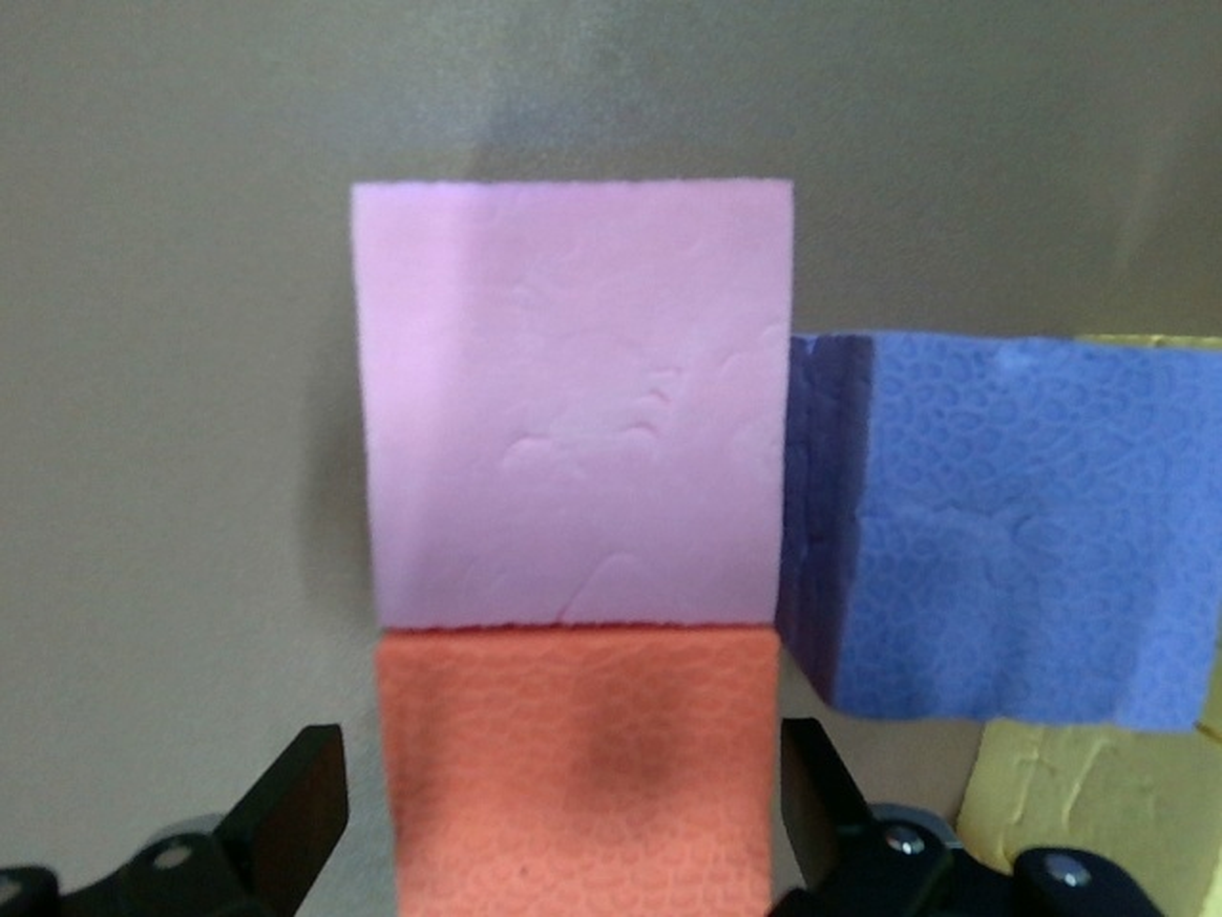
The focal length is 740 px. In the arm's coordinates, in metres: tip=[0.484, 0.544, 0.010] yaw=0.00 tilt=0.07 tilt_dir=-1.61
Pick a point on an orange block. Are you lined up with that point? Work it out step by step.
Orange block: at (583, 765)
Going straight down, the gripper lands at: (566, 730)
Offset right in the picture ≈ 0.006 m
Offset up in the picture ≈ 0.026 m (as if seen from straight overhead; perspective puts the point's pixel below the landing spot)
Picture right, in the arm's axes = (cos(yaw), sin(yaw)) = (cos(0.00), sin(0.00)) = (1.000, 0.000)
Picture up, in the arm's axes = (-sin(yaw), cos(yaw)) = (0.000, 1.000)
Move = offset right × picture right + offset up × picture up = 0.006 × (1.000, 0.000) + 0.026 × (0.000, 1.000) = (0.006, 0.026) m
Goal = tip + move = (0.484, 0.544) + (0.006, 0.026) = (0.490, 0.570) m
Length of the move = √(0.006² + 0.026²) = 0.027 m
Lined up (within 0.02 m)? 0.027 ≥ 0.02, so no
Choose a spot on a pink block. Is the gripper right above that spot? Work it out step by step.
Pink block: at (573, 402)
Going straight down, the gripper lands at: (566, 730)
Offset right in the picture ≈ 0.005 m
Offset up in the picture ≈ 0.079 m
Picture right, in the arm's axes = (cos(yaw), sin(yaw)) = (cos(0.00), sin(0.00)) = (1.000, 0.000)
Picture up, in the arm's axes = (-sin(yaw), cos(yaw)) = (0.000, 1.000)
Move = offset right × picture right + offset up × picture up = 0.005 × (1.000, 0.000) + 0.079 × (0.000, 1.000) = (0.005, 0.079) m
Goal = tip + move = (0.484, 0.544) + (0.005, 0.079) = (0.489, 0.623) m
Length of the move = √(0.005² + 0.079²) = 0.079 m
Lined up (within 0.02 m)? 0.079 ≥ 0.02, so no
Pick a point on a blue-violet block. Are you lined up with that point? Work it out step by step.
Blue-violet block: at (1003, 526)
Going straight down, the gripper lands at: (566, 730)
Offset right in the picture ≈ 0.066 m
Offset up in the picture ≈ 0.060 m
Picture right, in the arm's axes = (cos(yaw), sin(yaw)) = (cos(0.00), sin(0.00)) = (1.000, 0.000)
Picture up, in the arm's axes = (-sin(yaw), cos(yaw)) = (0.000, 1.000)
Move = offset right × picture right + offset up × picture up = 0.066 × (1.000, 0.000) + 0.060 × (0.000, 1.000) = (0.066, 0.060) m
Goal = tip + move = (0.484, 0.544) + (0.066, 0.060) = (0.550, 0.604) m
Length of the move = √(0.066² + 0.060²) = 0.089 m
Lined up (within 0.02 m)? 0.089 ≥ 0.02, so no
